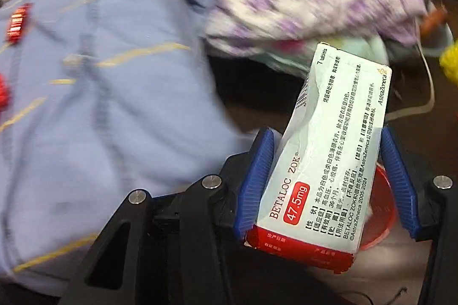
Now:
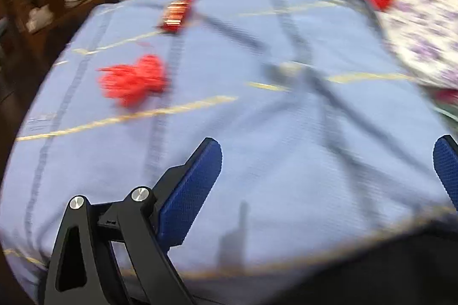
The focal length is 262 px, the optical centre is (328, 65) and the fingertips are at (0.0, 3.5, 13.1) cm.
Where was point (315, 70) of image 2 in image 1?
[89, 59]
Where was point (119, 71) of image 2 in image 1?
out of view
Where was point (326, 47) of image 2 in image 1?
[111, 30]
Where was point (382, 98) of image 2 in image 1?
[149, 74]
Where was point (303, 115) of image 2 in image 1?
[84, 103]
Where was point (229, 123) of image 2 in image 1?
[41, 123]
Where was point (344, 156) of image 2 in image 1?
[108, 139]
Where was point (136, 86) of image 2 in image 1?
out of view
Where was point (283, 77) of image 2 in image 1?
[68, 71]
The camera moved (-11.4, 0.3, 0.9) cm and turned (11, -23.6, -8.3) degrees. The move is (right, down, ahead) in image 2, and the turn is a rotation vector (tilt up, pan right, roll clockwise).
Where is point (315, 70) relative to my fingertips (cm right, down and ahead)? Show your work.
Match in image 1: (89, 59)
Lens distortion: too large to triangulate
Estimated depth ≈ 21.9 cm
Right of the camera = (x - centre x) * depth / focal length = (315 - 328) * 21.9 / 262 = -1.1 cm
Down from the camera = (y - centre y) * depth / focal length = (70 - 65) * 21.9 / 262 = 0.4 cm
Offset = (right, down, depth) - fingertips = (-1.1, 0.4, 21.9) - (0.0, 3.5, 13.1) = (-1.1, -3.1, 8.8) cm
Would the fingertips close on that exact spot? no
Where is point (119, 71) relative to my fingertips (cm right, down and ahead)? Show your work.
Match in image 1: out of view, so can't triangulate
Estimated depth ≈ 18.3 cm
Right of the camera ≈ -19.1 cm
Down from the camera ≈ 0.5 cm
Offset = (right, down, depth) - fingertips = (-19.1, 0.5, 18.3) - (0.0, 3.5, 13.1) = (-19.1, -3.0, 5.2) cm
Would the fingertips close on that exact spot? no
